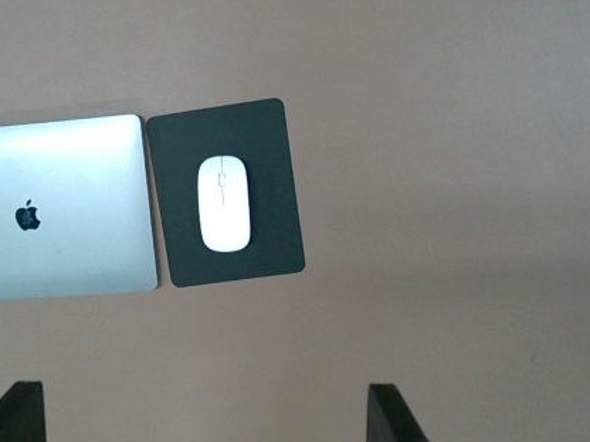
If this photo were cropped to just its left half, would most of the laptop at (26, 211) survive the crop? Return JSON.
=> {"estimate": "yes"}
With x increasing toward the image's left edge, which of the white mouse at (224, 213) or the laptop at (26, 211) has the smaller x? Return JSON.
=> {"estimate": "the white mouse"}
If a label said the laptop at (26, 211) is longer than the white mouse at (224, 213), would the label be inaccurate? Return JSON.
=> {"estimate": "no"}
